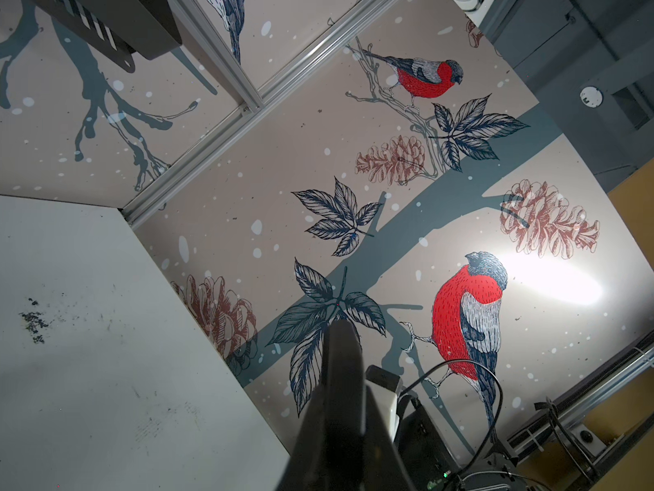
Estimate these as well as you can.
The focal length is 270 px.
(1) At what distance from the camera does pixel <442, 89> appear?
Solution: 25.2 inches from the camera.
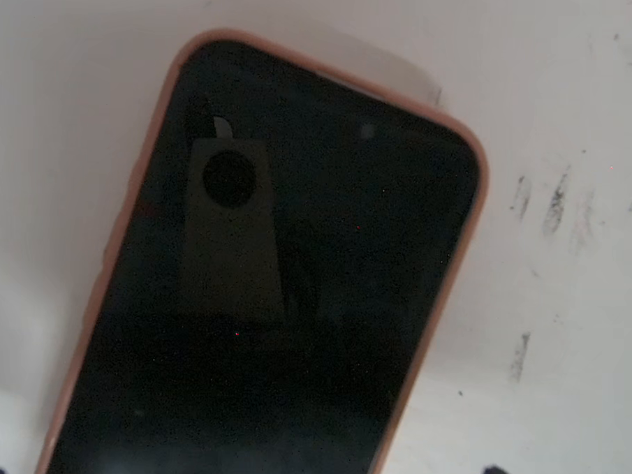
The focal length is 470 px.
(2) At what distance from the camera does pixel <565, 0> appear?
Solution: 4.8 inches from the camera.
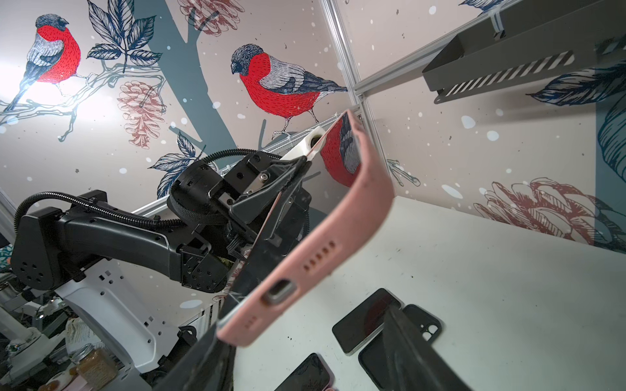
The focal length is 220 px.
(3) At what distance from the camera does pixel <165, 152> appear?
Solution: 25.5 inches from the camera.
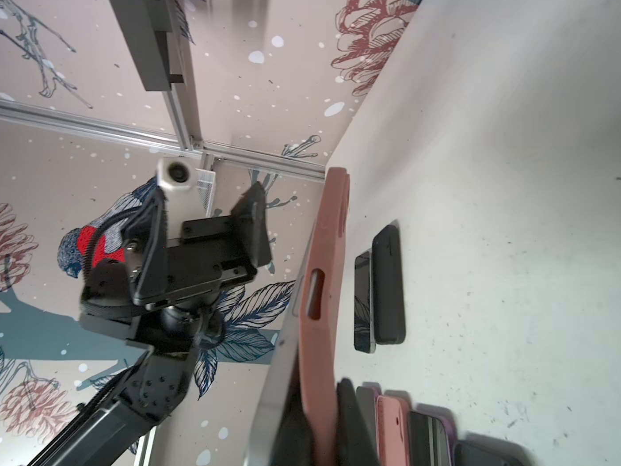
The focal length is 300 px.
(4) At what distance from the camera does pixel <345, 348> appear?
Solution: 22.2 inches from the camera.
